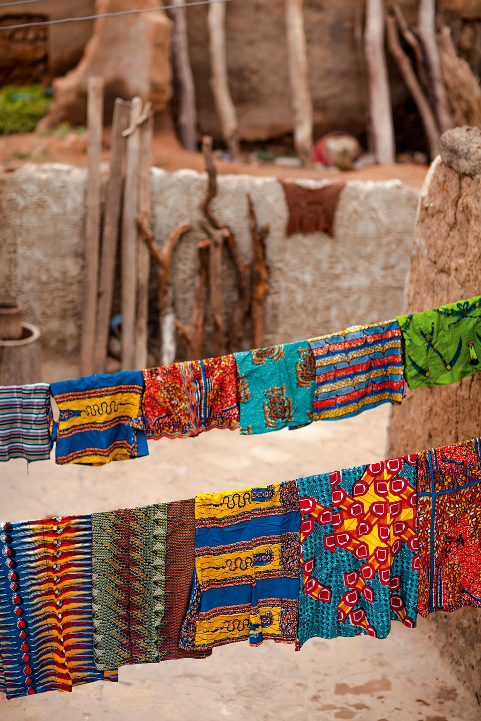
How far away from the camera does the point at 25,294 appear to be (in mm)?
6934

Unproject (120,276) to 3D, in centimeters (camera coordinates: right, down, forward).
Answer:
(-114, -81, 704)

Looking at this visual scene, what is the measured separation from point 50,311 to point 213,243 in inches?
67.0

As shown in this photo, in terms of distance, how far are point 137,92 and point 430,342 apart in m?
5.84

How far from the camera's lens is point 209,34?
8820 mm

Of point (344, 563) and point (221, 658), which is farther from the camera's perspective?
point (221, 658)

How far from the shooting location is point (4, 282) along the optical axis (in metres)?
6.89

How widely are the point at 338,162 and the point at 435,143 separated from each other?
4.46 feet

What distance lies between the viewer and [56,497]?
4.98 m

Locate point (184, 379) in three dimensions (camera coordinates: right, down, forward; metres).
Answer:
(-0.22, 0.07, 2.89)

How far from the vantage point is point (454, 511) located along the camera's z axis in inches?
116

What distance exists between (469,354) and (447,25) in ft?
24.6

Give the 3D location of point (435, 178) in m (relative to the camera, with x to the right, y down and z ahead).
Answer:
(1.02, -0.96, 3.88)

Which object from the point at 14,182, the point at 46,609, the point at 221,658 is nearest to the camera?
the point at 46,609

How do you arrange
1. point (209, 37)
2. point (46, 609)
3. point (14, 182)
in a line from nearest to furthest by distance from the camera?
point (46, 609) → point (14, 182) → point (209, 37)

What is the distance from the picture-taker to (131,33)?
25.3 ft

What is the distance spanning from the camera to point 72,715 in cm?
336

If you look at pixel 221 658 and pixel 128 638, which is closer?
pixel 128 638

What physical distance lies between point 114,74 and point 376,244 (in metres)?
3.36

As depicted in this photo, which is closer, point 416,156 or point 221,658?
point 221,658

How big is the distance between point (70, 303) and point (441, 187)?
419 centimetres

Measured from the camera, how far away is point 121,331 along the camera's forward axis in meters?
6.99

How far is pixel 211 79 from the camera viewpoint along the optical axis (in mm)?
9086
